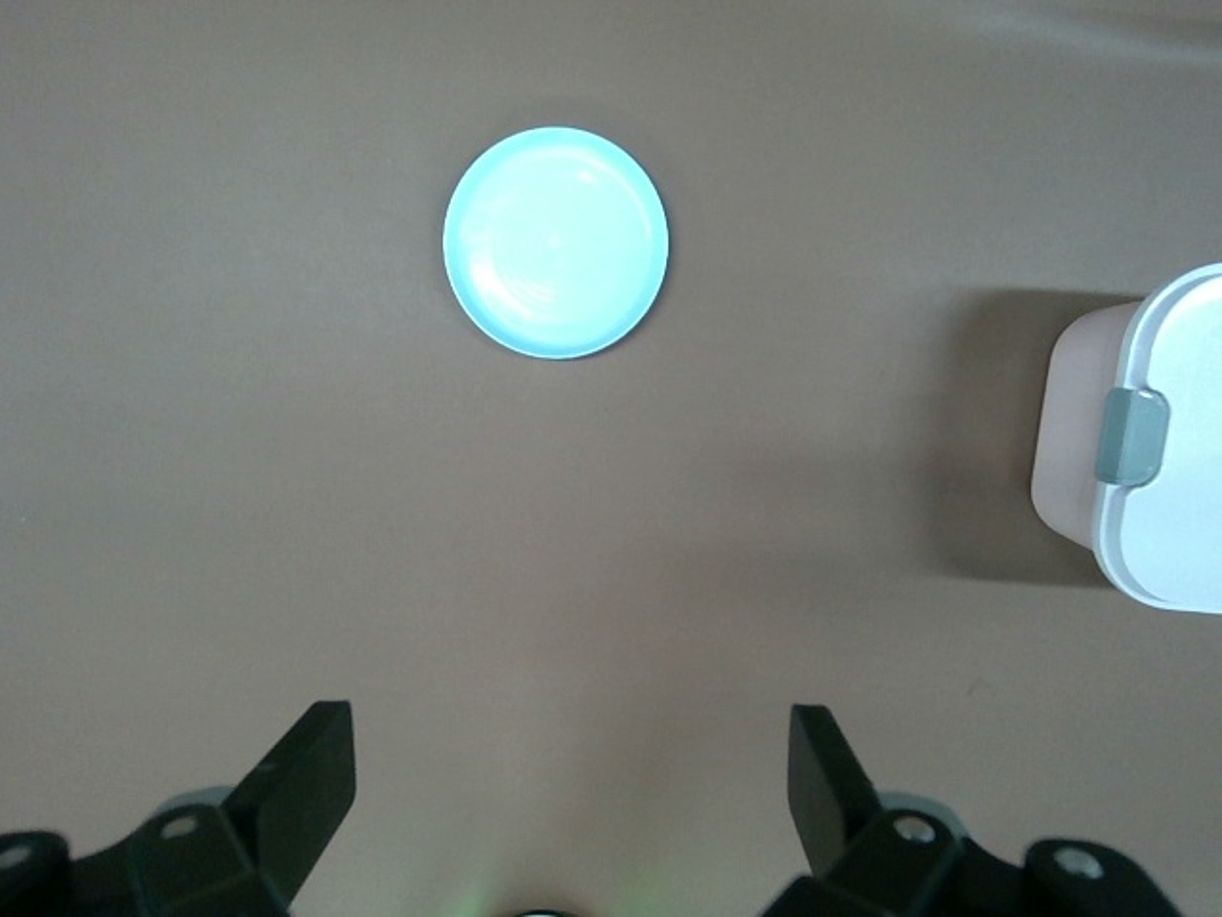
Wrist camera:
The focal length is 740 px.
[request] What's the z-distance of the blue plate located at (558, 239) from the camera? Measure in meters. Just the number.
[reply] 0.618
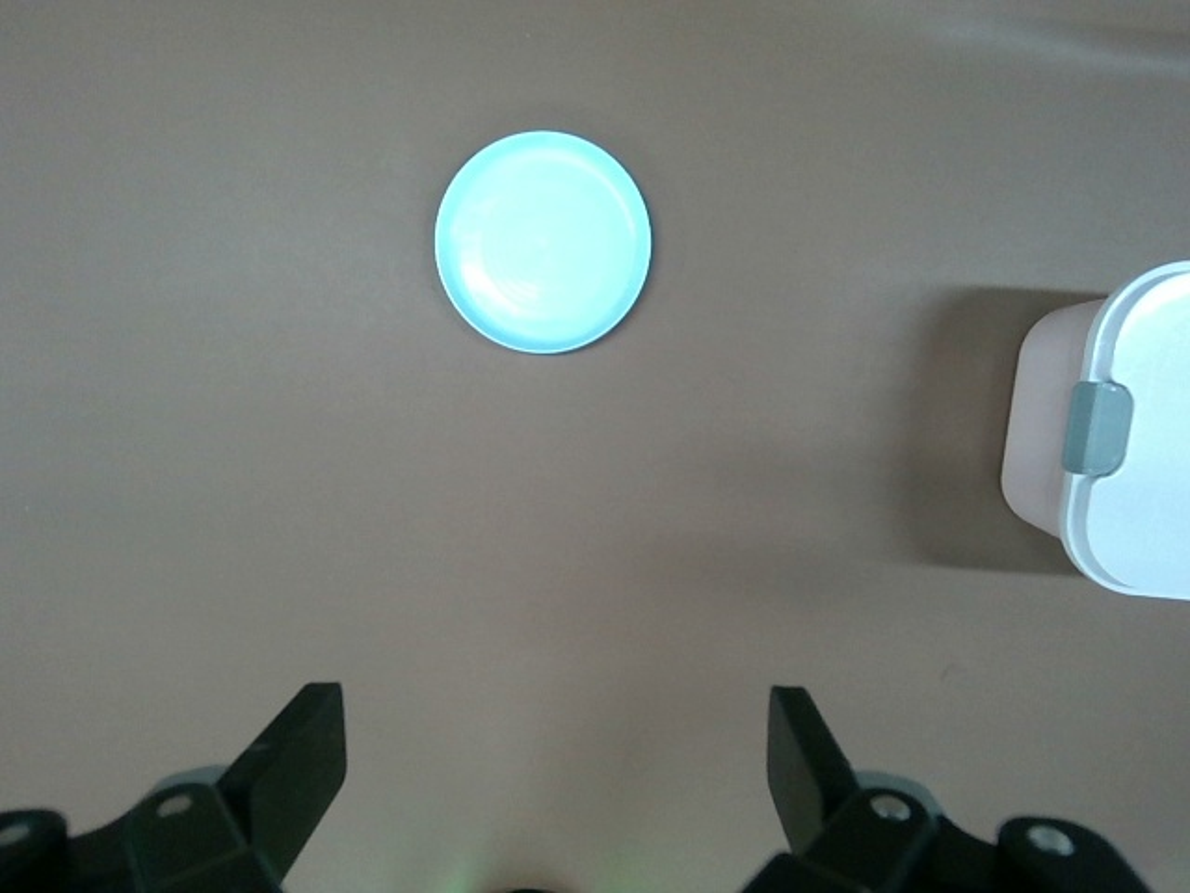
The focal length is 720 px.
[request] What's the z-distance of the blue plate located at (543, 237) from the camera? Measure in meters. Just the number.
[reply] 0.626
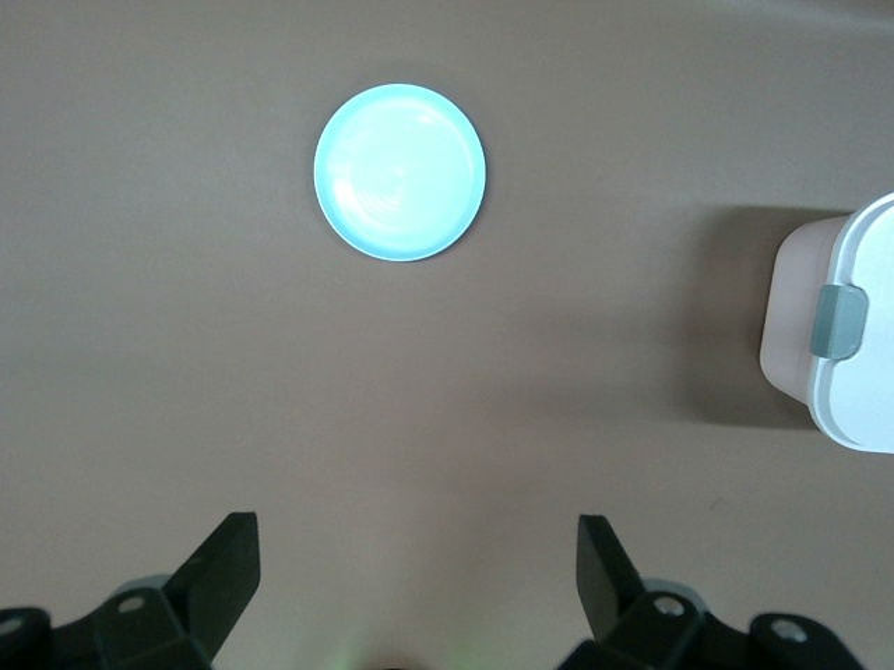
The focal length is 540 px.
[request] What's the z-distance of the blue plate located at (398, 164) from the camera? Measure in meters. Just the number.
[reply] 0.591
